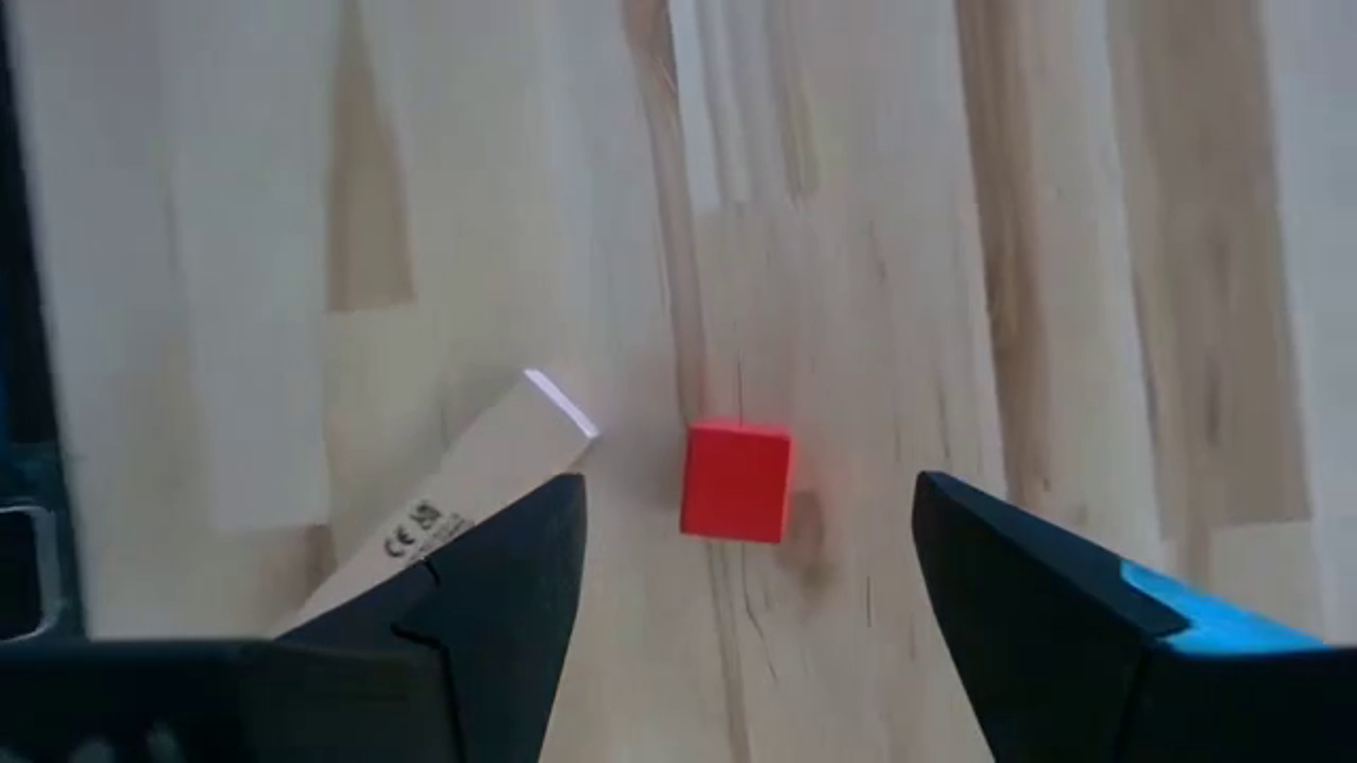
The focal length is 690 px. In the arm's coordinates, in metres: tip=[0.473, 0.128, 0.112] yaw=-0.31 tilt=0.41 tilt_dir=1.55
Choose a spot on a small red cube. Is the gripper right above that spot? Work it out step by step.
Small red cube: at (736, 482)
Spot straight below the gripper: (766, 459)
Gap right in the image ≈ -0.009 m
Gap up in the image ≈ -0.006 m
Image right, in the arm's axes = (cos(yaw), sin(yaw)) = (cos(-0.31), sin(-0.31)) = (0.952, -0.305)
Image up, in the arm's axes = (-sin(yaw), cos(yaw)) = (0.305, 0.952)
Move = gap right × image right + gap up × image up = -0.009 × (0.952, -0.305) + (-0.006) × (0.305, 0.952) = (-0.010, -0.003) m
Goal = tip + move = (0.473, 0.128) + (-0.010, -0.003) = (0.463, 0.125) m
Distance to move = √((-0.010)² + (-0.003)²) = 0.010 m
Lined up (within 0.02 m)? 0.010 < 0.02, so yes
